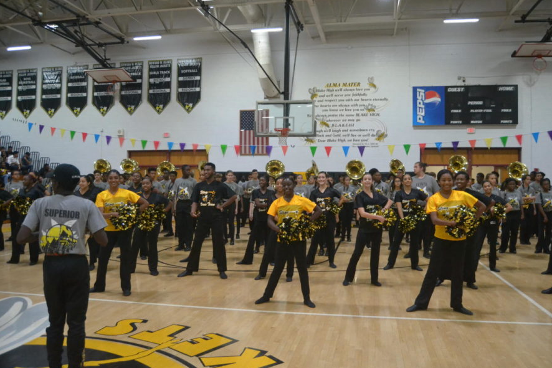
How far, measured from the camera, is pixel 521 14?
44.6 feet

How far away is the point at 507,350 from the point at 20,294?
237 inches

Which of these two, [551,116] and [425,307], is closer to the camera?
[425,307]

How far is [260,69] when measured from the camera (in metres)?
15.6

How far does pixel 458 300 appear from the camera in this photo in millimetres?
4973

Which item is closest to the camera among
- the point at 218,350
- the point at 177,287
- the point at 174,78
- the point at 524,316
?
the point at 218,350

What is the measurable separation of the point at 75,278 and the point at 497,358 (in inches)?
144

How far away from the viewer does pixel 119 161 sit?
17.6 m

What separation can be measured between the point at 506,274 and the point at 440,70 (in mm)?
9884

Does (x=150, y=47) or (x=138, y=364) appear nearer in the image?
(x=138, y=364)

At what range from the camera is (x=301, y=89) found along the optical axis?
626 inches

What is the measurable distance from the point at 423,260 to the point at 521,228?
403 cm

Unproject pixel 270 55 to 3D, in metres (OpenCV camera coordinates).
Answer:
(-0.20, -4.86, 15.41)

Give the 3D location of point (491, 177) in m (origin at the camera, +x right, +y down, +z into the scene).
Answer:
(4.33, -0.12, 8.17)

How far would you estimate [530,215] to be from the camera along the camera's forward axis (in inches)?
430

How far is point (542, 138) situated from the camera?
14.3 metres

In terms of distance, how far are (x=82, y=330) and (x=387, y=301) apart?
3832 mm

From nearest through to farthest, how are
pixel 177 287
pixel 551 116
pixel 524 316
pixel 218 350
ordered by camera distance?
pixel 218 350 → pixel 524 316 → pixel 177 287 → pixel 551 116

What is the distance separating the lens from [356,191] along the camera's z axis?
1023 cm

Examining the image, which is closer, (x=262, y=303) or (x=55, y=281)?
(x=55, y=281)

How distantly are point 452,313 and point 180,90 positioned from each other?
14.4 m

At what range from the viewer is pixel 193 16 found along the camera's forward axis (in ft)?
54.5

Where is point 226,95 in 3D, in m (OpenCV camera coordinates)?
(-2.00, -3.57, 16.51)
